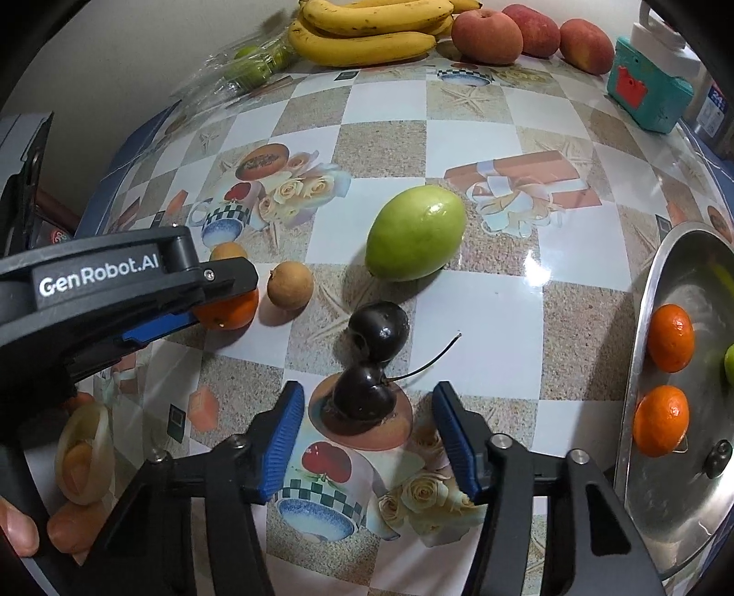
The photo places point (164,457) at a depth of 6cm.
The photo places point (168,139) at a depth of 28cm.
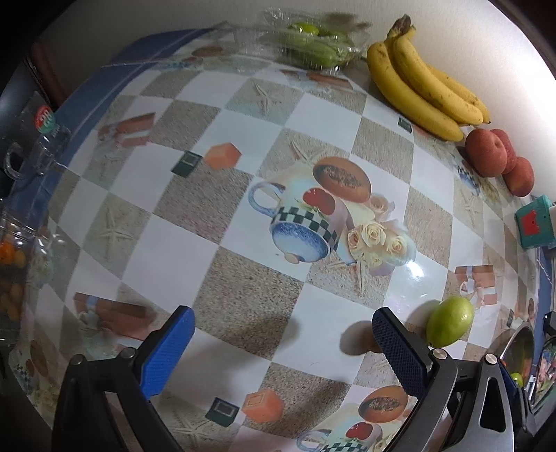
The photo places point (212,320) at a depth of 14cm.
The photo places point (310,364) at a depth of 14cm.
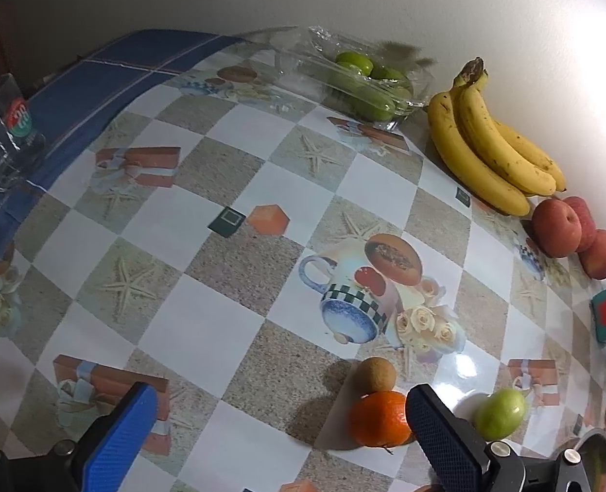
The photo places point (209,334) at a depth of 18cm.
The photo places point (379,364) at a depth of 17cm.
